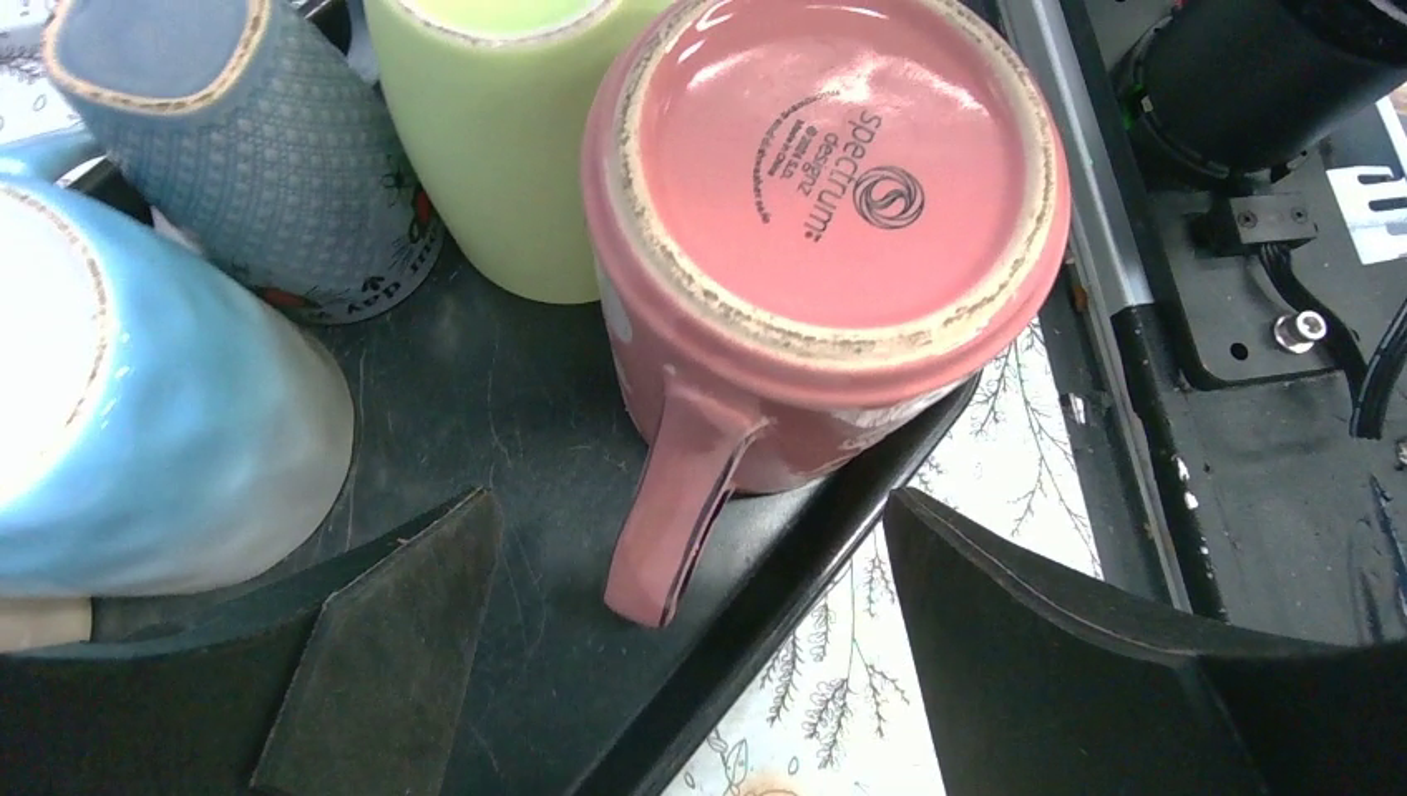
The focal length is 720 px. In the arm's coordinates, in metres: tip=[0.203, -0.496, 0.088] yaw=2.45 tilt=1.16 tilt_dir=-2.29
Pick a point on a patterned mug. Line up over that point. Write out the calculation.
Patterned mug: pixel (226, 106)
Going straight down, the gripper lands at: (696, 495)
Gap right in the picture ≈ -0.100 m
Gap up in the picture ≈ 0.078 m
Picture right, in the arm's axes = (cos(yaw), sin(yaw)) = (cos(2.45), sin(2.45)) = (-0.770, 0.638)
Picture up, in the arm's axes = (-sin(yaw), cos(yaw)) = (-0.638, -0.770)
Move = gap right * picture right + gap up * picture up = -0.100 * (-0.770, 0.638) + 0.078 * (-0.638, -0.770) = (0.027, -0.124) m
Target = tip + move = (0.203, -0.496) + (0.027, -0.124) = (0.230, -0.620) m
Length of the move = sqrt(0.027^2 + (-0.124)^2) = 0.127 m
Lined up before the move (within 0.02 m)? 0.127 >= 0.02, so no
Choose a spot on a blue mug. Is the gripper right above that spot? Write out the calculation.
Blue mug: pixel (178, 398)
Going straight down, the gripper lands at: (696, 495)
Gap right in the picture ≈ -0.103 m
Gap up in the picture ≈ 0.016 m
Picture right, in the arm's axes = (cos(yaw), sin(yaw)) = (cos(2.45), sin(2.45)) = (-0.770, 0.638)
Picture up, in the arm's axes = (-sin(yaw), cos(yaw)) = (-0.638, -0.770)
Move = gap right * picture right + gap up * picture up = -0.103 * (-0.770, 0.638) + 0.016 * (-0.638, -0.770) = (0.069, -0.078) m
Target = tip + move = (0.203, -0.496) + (0.069, -0.078) = (0.272, -0.574) m
Length of the move = sqrt(0.069^2 + (-0.078)^2) = 0.104 m
Lined up (within 0.02 m)? 0.104 >= 0.02, so no
